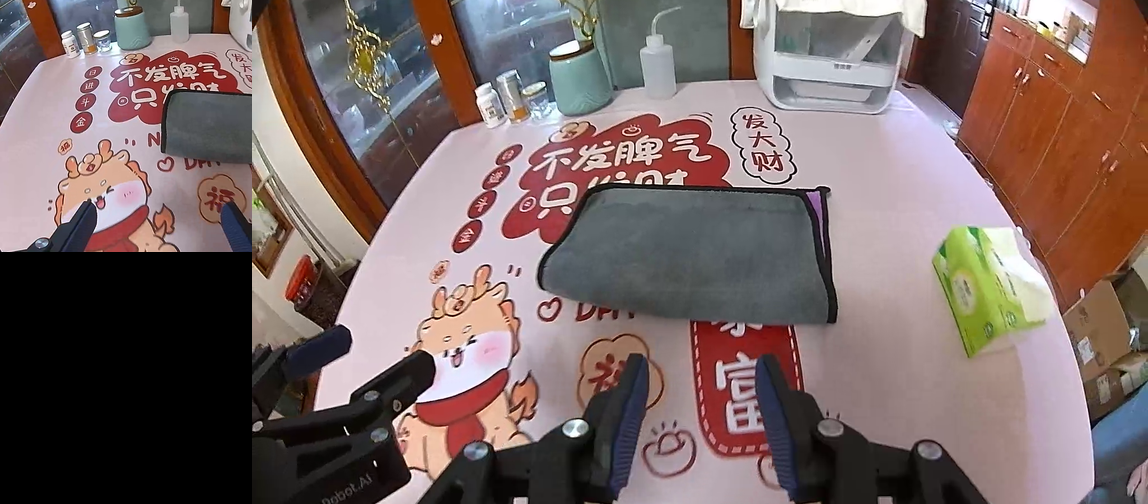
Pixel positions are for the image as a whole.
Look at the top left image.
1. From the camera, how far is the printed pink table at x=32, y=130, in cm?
The camera is 47.1 cm from the printed pink table at x=32, y=130.
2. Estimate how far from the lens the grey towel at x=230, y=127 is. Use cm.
Around 33.4 cm.
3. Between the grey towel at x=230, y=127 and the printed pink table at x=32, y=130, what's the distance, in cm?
I'd say 46.8 cm.
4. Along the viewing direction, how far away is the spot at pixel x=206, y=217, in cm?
24.9 cm or so.
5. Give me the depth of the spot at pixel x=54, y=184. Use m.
Maybe 0.351 m.
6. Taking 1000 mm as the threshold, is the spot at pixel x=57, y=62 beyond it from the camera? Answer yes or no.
no
